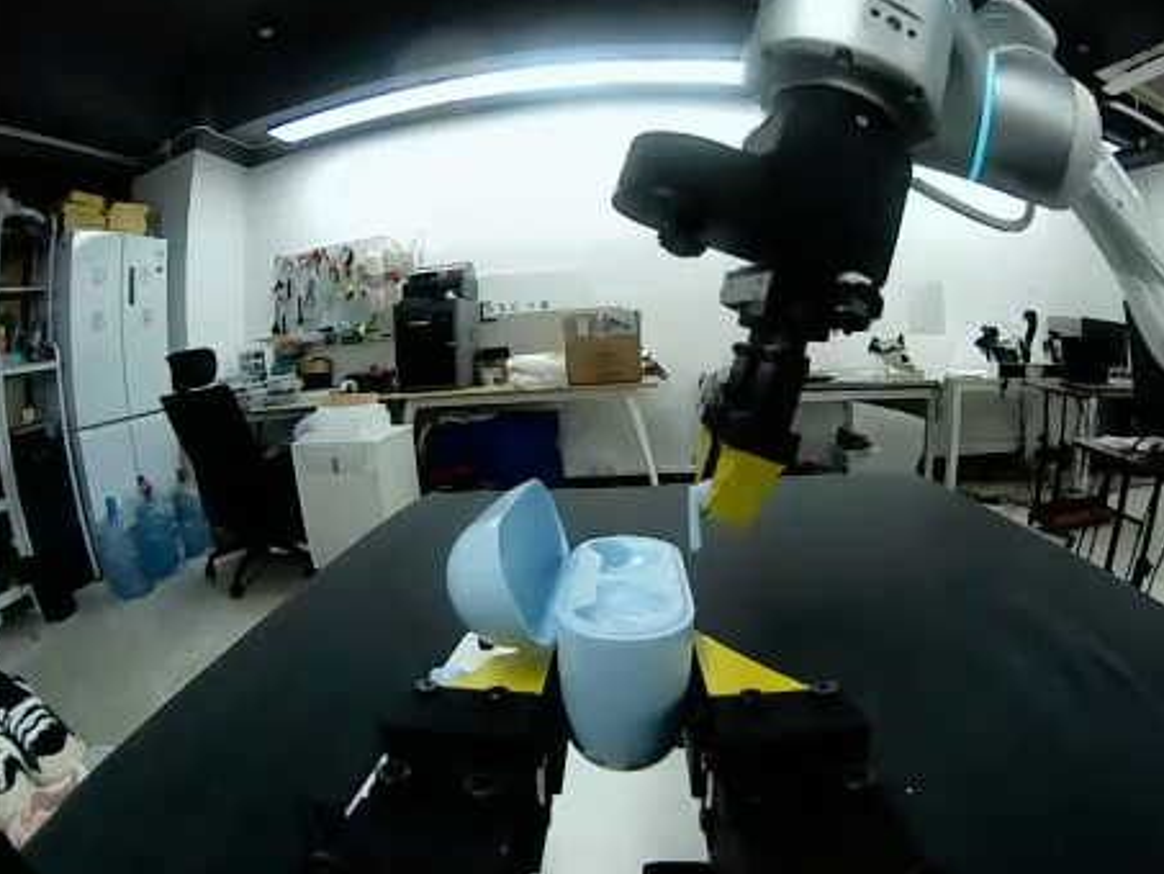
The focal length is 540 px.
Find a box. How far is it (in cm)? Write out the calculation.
Position in the image: (605, 338)
Endpoints: (567, 349), (641, 343)
Size in the image = √((641 - 567)² + (349 - 343)²) = 74 px
Actual size ≈ 34.4 cm
Distance = focal length × actual size / size in the image = 540 × 34.4 / 74 = 251.0 cm
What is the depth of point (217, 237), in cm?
271.2
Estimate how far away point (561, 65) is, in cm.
232.9
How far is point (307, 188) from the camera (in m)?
2.95
